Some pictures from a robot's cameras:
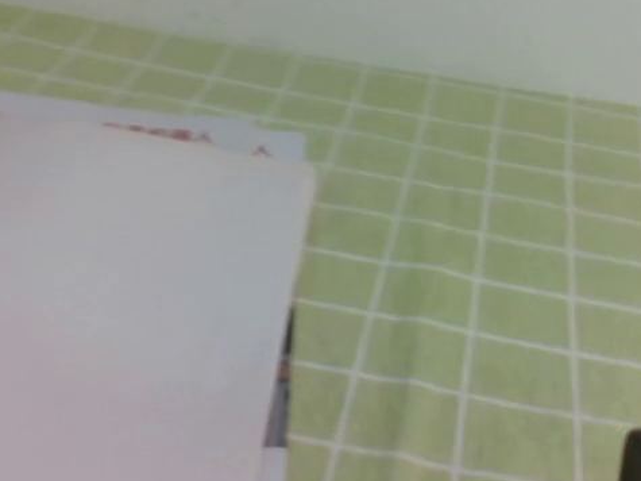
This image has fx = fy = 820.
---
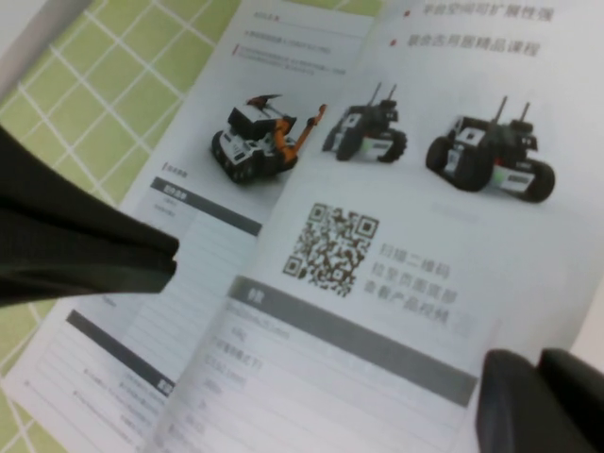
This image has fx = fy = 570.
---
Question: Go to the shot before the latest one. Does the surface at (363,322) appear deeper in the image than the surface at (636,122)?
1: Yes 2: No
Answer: 2

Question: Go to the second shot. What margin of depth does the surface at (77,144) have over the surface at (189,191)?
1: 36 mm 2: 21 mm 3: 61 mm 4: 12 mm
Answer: 3

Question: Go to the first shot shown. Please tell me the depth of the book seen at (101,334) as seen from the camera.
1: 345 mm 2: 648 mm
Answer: 1

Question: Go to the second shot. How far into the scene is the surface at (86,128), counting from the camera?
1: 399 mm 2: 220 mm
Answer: 1

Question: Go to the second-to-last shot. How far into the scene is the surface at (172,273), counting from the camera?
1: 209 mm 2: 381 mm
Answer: 2

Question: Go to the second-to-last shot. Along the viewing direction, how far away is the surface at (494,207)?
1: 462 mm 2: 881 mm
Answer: 1

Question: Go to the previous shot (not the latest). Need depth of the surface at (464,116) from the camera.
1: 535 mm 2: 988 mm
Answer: 1

